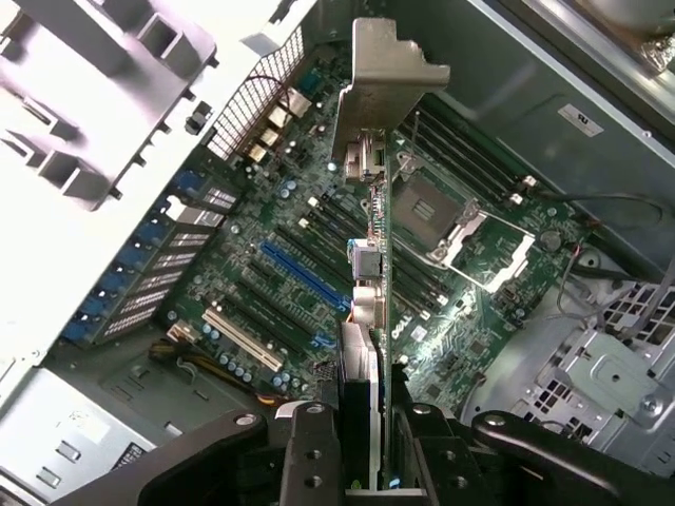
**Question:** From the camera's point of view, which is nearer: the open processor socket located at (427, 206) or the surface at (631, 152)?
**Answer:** surface at (631, 152)

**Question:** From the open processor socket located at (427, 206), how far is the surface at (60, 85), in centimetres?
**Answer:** 37.0

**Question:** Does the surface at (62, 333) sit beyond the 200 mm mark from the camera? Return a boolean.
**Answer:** True

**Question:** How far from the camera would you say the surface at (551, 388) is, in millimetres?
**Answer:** 401

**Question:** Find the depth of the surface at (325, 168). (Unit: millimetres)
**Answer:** 388

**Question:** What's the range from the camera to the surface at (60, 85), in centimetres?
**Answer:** 39.4

